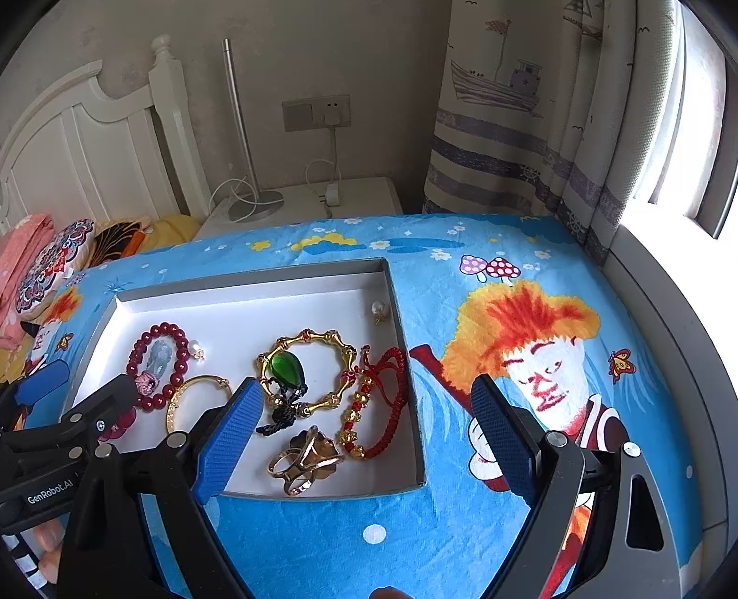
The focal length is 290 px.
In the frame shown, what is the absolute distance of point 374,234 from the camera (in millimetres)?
309

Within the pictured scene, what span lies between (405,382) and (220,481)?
122 millimetres

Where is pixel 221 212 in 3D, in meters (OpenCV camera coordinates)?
(-0.404, -0.241, 0.701)

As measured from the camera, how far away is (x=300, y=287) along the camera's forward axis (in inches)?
9.52

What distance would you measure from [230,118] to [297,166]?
246mm

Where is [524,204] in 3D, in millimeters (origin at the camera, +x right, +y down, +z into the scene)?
(284, -174, 457)

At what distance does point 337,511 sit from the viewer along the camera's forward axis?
131mm

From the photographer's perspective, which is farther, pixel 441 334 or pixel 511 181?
pixel 511 181

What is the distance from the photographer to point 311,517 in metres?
0.128

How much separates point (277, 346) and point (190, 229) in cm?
67.8

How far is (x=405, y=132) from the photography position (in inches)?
27.02

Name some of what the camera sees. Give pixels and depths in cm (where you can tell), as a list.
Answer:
- red cord bracelet [390,398]
- small pearl [378,308]: 22.7 cm

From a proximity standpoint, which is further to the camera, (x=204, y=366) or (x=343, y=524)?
(x=204, y=366)

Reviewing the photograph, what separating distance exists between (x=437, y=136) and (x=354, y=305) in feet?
1.430

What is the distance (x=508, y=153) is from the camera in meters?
0.411

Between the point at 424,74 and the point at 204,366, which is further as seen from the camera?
the point at 424,74

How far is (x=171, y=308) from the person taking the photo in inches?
9.51

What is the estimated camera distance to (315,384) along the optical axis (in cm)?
18.8
